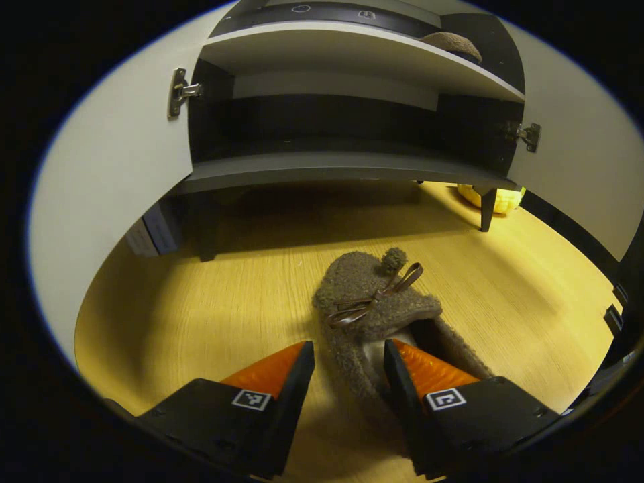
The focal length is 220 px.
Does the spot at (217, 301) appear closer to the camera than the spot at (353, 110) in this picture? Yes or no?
Yes.
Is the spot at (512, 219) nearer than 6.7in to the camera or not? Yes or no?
No.
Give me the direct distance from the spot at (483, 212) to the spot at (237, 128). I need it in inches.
21.2in.
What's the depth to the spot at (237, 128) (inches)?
15.2in.
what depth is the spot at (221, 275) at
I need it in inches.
9.4in.
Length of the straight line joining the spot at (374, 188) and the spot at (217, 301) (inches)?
15.8in.
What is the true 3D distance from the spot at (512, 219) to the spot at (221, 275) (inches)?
24.6in.
